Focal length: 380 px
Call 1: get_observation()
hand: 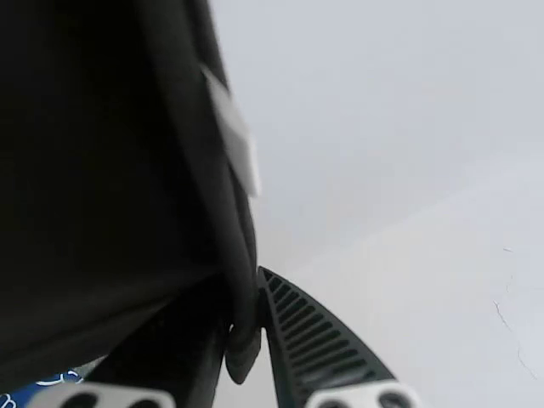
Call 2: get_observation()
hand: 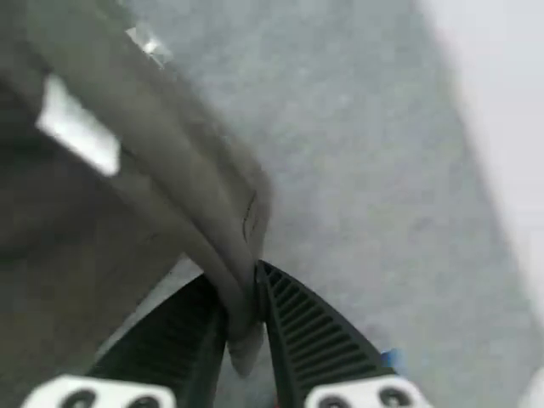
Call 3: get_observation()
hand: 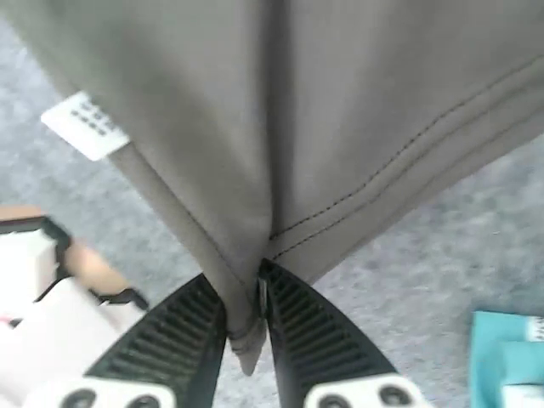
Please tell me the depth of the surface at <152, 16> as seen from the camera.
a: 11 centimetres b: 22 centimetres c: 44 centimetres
a
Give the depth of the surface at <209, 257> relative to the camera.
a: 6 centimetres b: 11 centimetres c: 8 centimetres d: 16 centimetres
b
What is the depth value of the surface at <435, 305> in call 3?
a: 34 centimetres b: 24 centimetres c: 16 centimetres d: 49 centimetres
c
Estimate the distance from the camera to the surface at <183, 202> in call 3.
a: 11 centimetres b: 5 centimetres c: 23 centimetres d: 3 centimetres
a
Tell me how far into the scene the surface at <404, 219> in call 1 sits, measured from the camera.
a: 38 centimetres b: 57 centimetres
b
